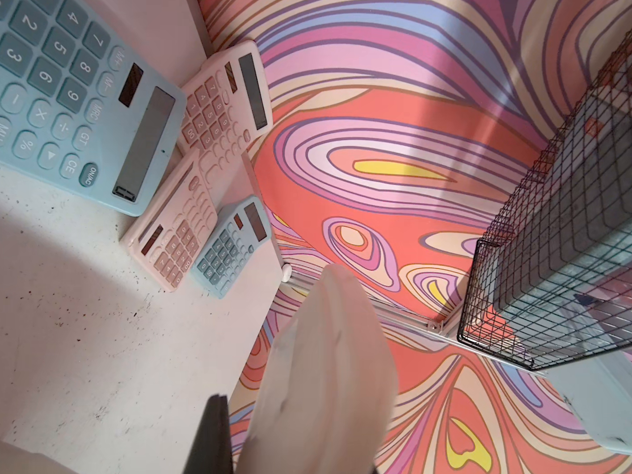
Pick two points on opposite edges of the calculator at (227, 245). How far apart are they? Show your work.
Actual size ≈ 14.8 cm
Edge pixels: (199, 282), (261, 203)
Apparent size = √((261 − 199)² + (282 − 203)²) = 100 px
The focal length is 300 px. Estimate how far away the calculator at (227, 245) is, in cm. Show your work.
Distance = focal length × actual size / apparent size = 300 × 14.8 / 100 = 44.4 cm
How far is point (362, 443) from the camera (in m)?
0.066
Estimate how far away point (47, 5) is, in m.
0.189
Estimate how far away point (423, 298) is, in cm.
72.2
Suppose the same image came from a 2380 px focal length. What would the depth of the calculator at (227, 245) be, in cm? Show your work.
Distance = focal length × actual size / apparent size = 2380 × 14.8 / 100 = 352.2 cm
